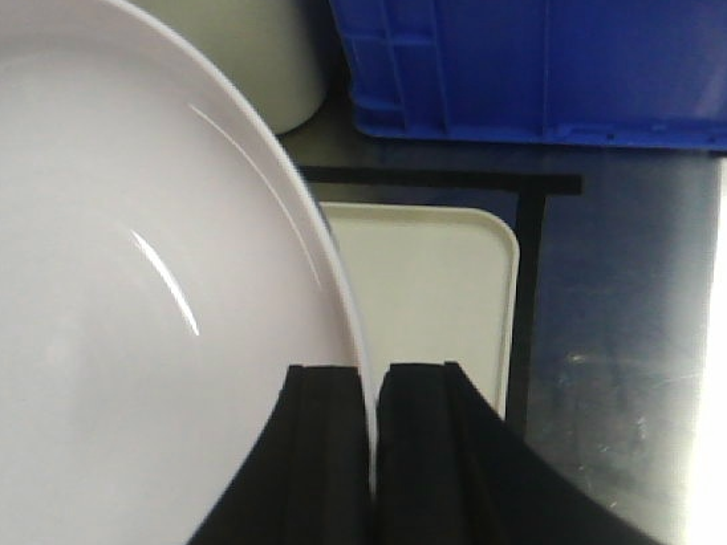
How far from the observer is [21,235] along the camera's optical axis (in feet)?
0.564

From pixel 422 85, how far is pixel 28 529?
0.340 meters

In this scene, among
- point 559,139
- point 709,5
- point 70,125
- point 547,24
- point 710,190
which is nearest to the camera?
point 70,125

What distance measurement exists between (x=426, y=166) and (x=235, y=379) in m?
0.317

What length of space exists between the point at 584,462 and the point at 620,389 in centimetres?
4.3

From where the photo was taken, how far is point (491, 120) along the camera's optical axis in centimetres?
43.9

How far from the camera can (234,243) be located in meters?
0.154

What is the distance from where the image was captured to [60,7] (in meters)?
0.140

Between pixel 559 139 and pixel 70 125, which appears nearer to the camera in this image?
pixel 70 125

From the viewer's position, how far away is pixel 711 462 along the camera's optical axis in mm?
308

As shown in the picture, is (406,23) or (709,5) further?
(406,23)

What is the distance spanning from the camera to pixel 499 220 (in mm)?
394

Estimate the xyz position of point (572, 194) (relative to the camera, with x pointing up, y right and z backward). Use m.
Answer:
(0.049, 0.131, -0.410)

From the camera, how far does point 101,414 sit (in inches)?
6.80

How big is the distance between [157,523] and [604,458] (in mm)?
227

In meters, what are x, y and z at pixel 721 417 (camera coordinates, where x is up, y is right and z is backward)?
(-0.069, 0.170, -0.318)

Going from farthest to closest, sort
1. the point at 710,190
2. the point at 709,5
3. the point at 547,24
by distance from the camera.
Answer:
the point at 710,190 → the point at 547,24 → the point at 709,5

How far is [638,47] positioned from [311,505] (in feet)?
1.189

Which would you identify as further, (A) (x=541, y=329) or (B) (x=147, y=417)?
(A) (x=541, y=329)

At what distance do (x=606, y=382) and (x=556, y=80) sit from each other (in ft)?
0.604

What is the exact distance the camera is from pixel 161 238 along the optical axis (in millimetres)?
162

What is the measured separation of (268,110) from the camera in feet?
1.585

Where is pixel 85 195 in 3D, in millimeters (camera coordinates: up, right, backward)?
(19, -70, -166)
